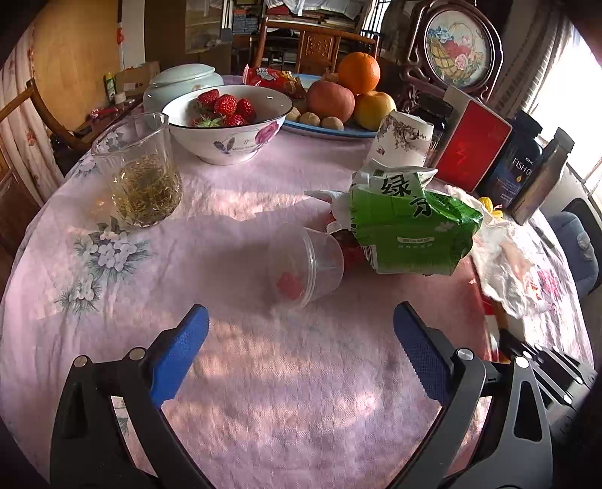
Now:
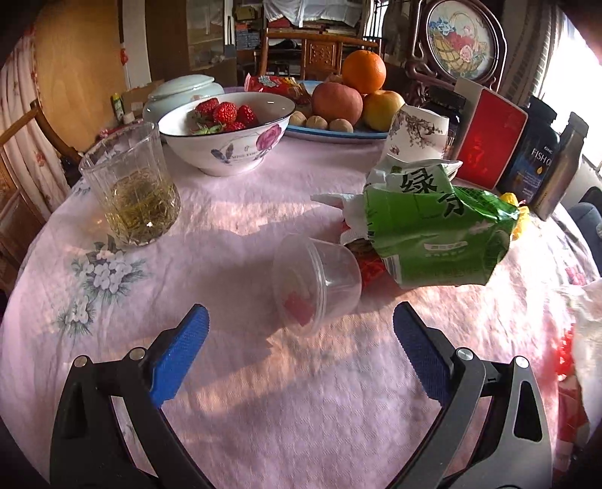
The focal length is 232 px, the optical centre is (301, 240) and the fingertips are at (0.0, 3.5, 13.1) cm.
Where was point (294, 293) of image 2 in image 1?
[287, 273]
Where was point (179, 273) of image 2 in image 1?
[183, 254]
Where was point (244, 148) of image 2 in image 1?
[244, 141]
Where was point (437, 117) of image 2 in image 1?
[422, 124]
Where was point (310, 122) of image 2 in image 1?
[304, 118]
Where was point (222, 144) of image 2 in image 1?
[225, 137]
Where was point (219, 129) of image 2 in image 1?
[220, 122]
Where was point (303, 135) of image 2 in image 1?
[297, 130]
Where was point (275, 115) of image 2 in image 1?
[273, 110]
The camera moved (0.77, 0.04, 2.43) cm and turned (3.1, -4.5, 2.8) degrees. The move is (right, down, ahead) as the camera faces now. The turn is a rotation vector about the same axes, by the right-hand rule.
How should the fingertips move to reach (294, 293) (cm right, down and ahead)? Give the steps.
Same point in image 1: (287, 273)
Lens distortion: small
With the camera's turn undone = (287, 273) rotated by (-3.1, 4.5, -2.8) degrees = (307, 286)
Disparity in x = 307 - 294 = 13 px
Pixels from centre = 307 - 301 = 6 px
Depth = (focal length × move right - pixels from centre × move ahead) / disparity = (232 × 0.77 - 6 × 2.43) / 13 = (178.64 - 14.58) / 13 = 164.06 / 13 = 12.6 cm
Right of the camera = (x - centre x) × depth / focal length = (294 - 301) × 12.6 / 232 = -0.4 cm
Down from the camera = (y - centre y) × depth / focal length = (293 - 240) × 12.6 / 232 = 2.9 cm
Offset = (right, down, depth) - fingertips = (-0.4, 2.9, 12.6) - (0.0, 3.5, 13.1) = (-0.4, -0.6, -0.5) cm
Between the fingers? yes
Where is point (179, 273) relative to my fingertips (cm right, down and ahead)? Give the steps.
Same point in image 1: (183, 254)
Lens distortion: large, but it mostly cancels out here
With the camera's turn undone = (183, 254) rotated by (-3.1, 4.5, -2.8) degrees = (206, 271)
Disparity in x = 206 - 179 = 27 px
Pixels from centre = 206 - 301 = -95 px
Depth = (focal length × move right - pixels from centre × move ahead) / disparity = (232 × 0.77 - (-95) × 2.43) / 27 = (178.64 - (-230.85)) / 27 = 409.49 / 27 = 15.2 cm
Right of the camera ≈ -8.9 cm
Down from the camera ≈ 2.4 cm
Offset = (right, down, depth) - fingertips = (-8.9, 2.4, 15.2) - (0.0, 3.5, 13.1) = (-8.9, -1.1, 2.1) cm
Between the fingers? no
